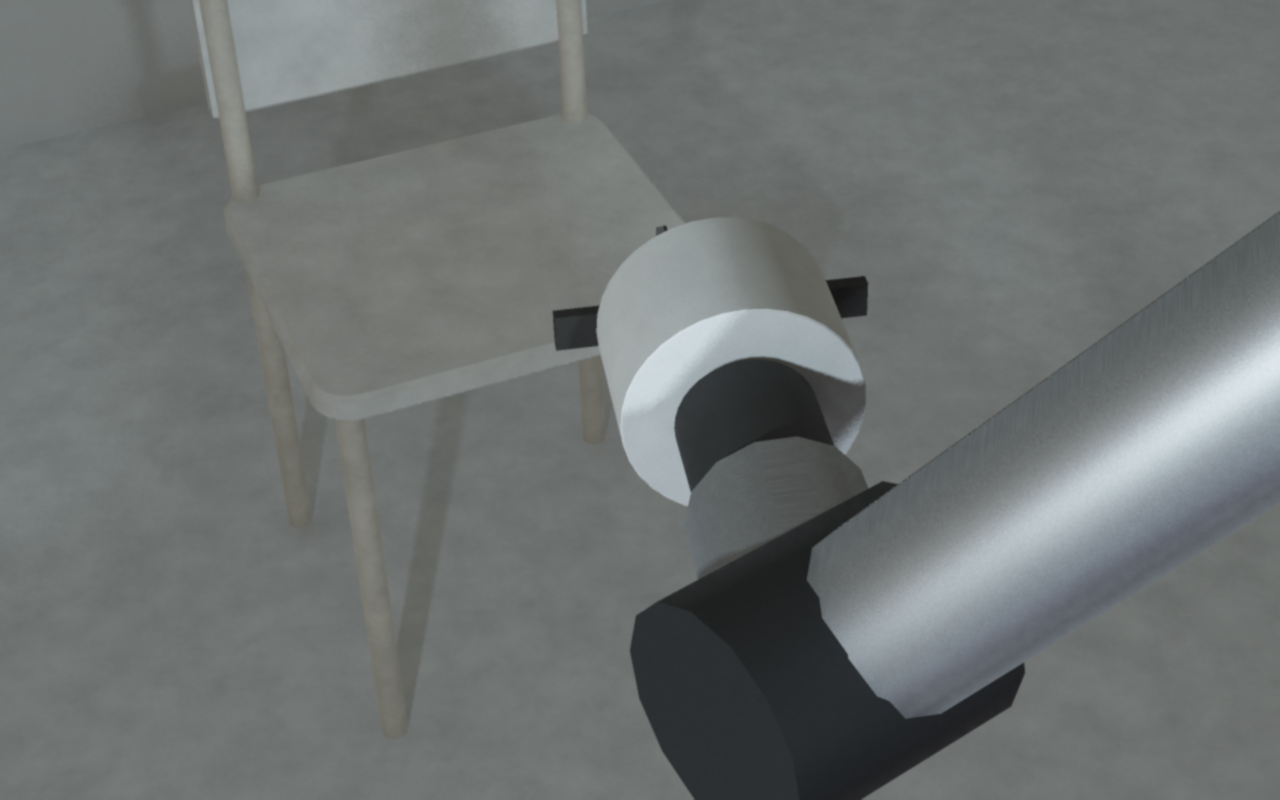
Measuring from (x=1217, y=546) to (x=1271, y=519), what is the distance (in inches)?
3.37

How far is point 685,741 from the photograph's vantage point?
63.7 centimetres

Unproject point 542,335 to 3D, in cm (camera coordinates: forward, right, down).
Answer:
(212.0, -9.5, -6.3)

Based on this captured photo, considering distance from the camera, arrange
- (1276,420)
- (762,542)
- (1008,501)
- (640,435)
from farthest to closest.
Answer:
(640,435)
(762,542)
(1008,501)
(1276,420)

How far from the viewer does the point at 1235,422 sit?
1.710ft

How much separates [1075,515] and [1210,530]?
0.03 meters

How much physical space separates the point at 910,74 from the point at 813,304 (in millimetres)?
2773

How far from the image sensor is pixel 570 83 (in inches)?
94.87

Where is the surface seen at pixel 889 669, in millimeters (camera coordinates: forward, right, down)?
(593, 68, 73)

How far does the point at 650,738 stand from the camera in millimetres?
2319

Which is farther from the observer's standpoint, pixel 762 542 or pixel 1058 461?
pixel 762 542

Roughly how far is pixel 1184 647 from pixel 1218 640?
1.59 inches

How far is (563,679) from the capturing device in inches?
94.23

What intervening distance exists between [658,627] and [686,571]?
191.1 cm

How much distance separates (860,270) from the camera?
300.5 centimetres

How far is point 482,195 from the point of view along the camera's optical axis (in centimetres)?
232.7

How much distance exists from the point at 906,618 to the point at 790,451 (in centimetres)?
10.0

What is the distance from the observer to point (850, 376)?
0.73 m

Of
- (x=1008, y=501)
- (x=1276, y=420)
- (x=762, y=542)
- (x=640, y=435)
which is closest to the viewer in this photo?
(x=1276, y=420)

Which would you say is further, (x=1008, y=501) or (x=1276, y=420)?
(x=1008, y=501)

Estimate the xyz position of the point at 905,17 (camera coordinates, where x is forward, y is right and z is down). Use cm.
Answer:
(358.6, 43.7, -63.0)

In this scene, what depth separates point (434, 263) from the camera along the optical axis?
222.7cm
